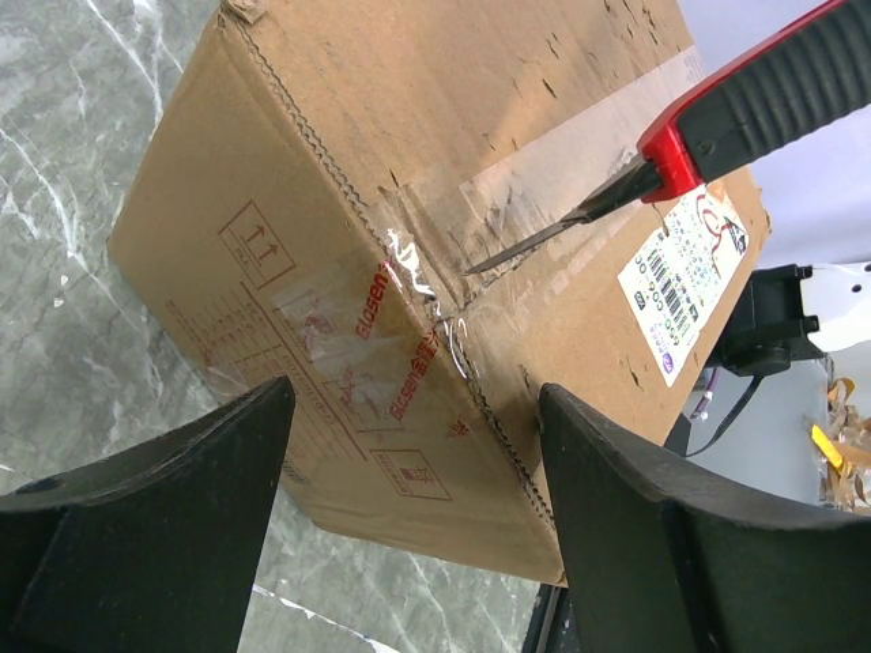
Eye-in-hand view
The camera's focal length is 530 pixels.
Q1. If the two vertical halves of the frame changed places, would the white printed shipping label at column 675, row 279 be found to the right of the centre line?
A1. no

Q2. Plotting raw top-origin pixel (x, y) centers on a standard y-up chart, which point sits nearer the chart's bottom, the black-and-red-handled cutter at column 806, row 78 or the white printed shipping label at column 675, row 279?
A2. the black-and-red-handled cutter

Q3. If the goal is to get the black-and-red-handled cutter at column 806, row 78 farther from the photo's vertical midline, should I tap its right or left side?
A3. left

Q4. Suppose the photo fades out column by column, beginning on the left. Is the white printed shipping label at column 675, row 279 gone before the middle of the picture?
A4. no

